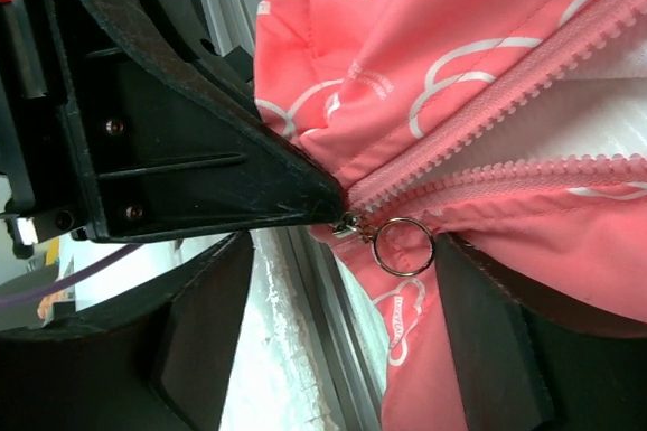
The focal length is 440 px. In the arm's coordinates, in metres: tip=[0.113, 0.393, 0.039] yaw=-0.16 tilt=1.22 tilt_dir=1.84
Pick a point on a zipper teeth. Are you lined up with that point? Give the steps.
Zipper teeth: pixel (635, 161)
Spot straight below the gripper: (342, 241)
Gap right in the image ≈ 0.085 m
Gap up in the image ≈ 0.015 m
Image right, in the arm's axes = (cos(yaw), sin(yaw)) = (cos(-0.16), sin(-0.16)) = (0.987, -0.159)
Image up, in the arm's axes = (-sin(yaw), cos(yaw)) = (0.159, 0.987)
Move = gap right × image right + gap up × image up = 0.085 × (0.987, -0.159) + 0.015 × (0.159, 0.987) = (0.086, 0.001) m
Goal = tip + move = (0.113, 0.393) + (0.086, 0.001) = (0.199, 0.394) m
Distance to move = √(0.086² + 0.001²) = 0.086 m
Lined up (within 0.02 m)? 0.086 ≥ 0.02, so no
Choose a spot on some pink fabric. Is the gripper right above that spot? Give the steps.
Pink fabric: pixel (414, 8)
Spot straight below the gripper: (342, 241)
Gap right in the image ≈ 0.055 m
Gap up in the image ≈ 0.051 m
Image right, in the arm's axes = (cos(yaw), sin(yaw)) = (cos(-0.16), sin(-0.16)) = (0.987, -0.159)
Image up, in the arm's axes = (-sin(yaw), cos(yaw)) = (0.159, 0.987)
Move = gap right × image right + gap up × image up = 0.055 × (0.987, -0.159) + 0.051 × (0.159, 0.987) = (0.062, 0.042) m
Goal = tip + move = (0.113, 0.393) + (0.062, 0.042) = (0.175, 0.435) m
Distance to move = √(0.062² + 0.042²) = 0.075 m
Lined up (within 0.02 m)? 0.075 ≥ 0.02, so no
